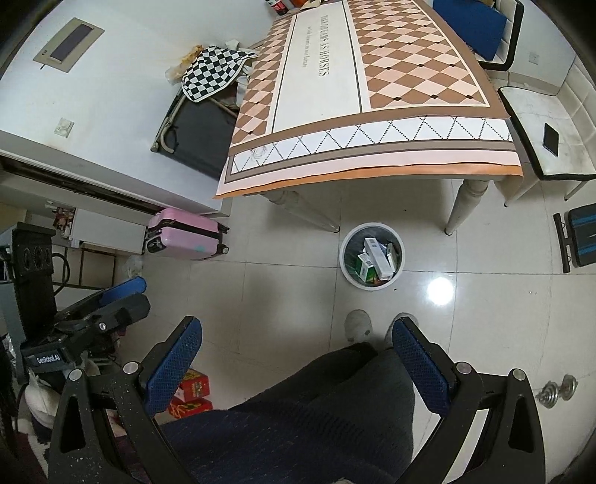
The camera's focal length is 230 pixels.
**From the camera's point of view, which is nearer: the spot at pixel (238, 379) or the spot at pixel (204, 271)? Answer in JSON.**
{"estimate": "spot at pixel (238, 379)"}

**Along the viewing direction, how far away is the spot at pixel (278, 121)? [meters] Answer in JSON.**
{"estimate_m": 0.50}

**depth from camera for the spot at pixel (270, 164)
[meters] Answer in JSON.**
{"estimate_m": 0.48}

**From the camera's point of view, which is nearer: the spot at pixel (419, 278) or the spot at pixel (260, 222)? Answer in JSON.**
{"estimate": "spot at pixel (419, 278)"}

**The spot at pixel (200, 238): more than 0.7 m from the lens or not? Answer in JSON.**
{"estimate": true}

